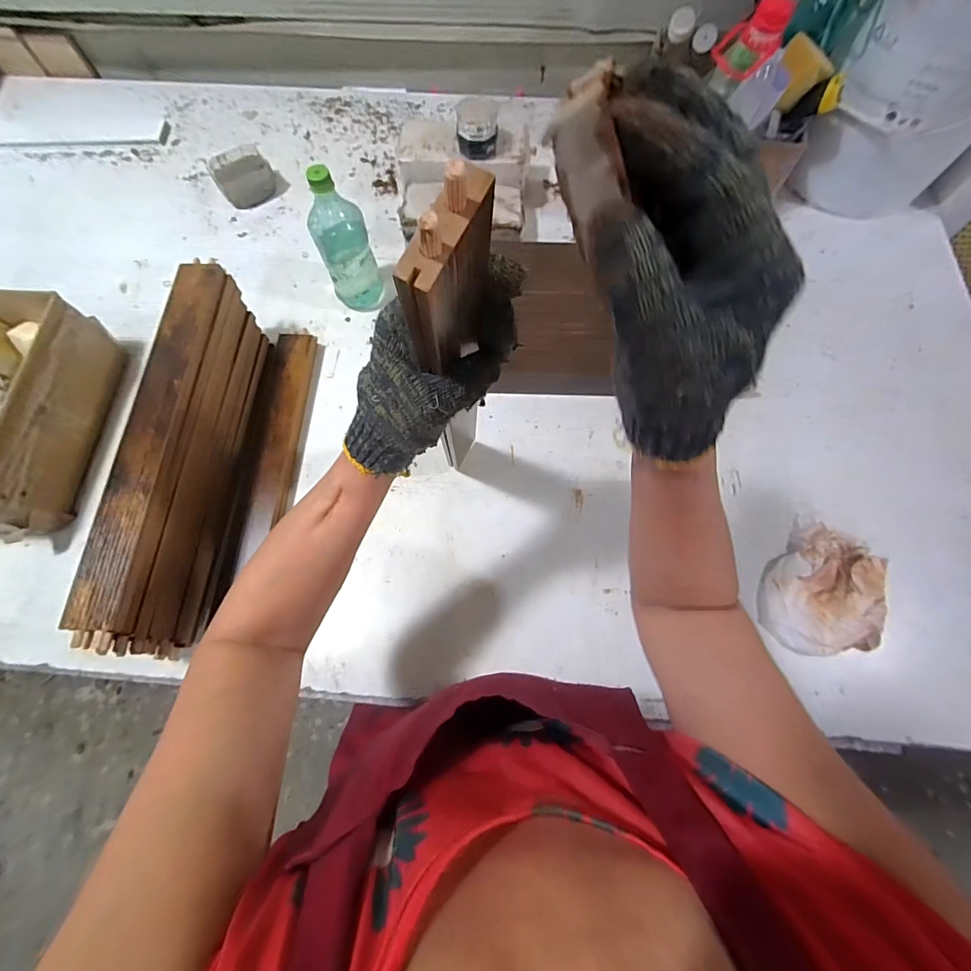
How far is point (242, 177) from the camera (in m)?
0.77
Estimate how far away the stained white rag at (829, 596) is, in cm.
54.9
